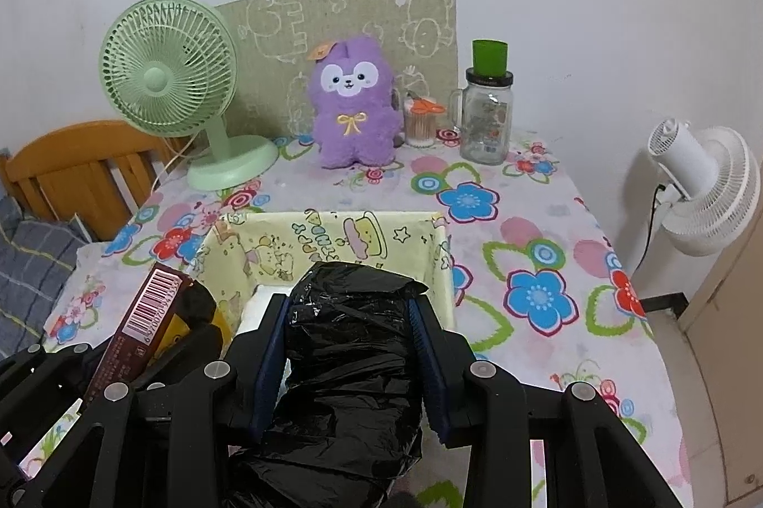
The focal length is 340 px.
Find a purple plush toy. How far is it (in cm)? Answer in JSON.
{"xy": [350, 86], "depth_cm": 49.9}
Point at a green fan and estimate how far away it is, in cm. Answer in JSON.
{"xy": [167, 53], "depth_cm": 36.2}
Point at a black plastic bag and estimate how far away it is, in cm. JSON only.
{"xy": [344, 433], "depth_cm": 7.4}
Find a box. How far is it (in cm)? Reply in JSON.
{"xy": [247, 249], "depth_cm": 31.3}
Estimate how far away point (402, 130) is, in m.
0.572
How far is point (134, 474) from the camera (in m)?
0.047
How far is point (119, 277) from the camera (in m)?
0.390
